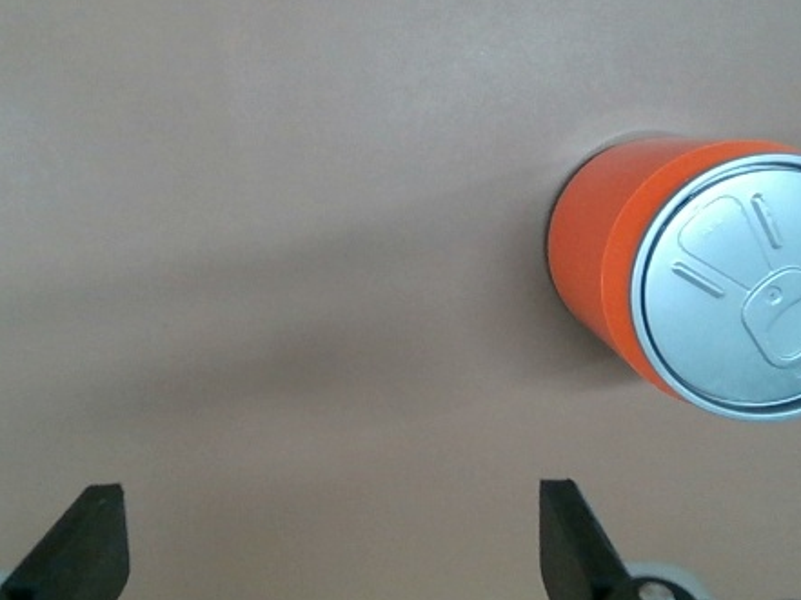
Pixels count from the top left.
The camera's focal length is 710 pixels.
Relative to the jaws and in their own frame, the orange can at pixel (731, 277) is 22.6 cm right, 0.4 cm up and 26.0 cm forward.
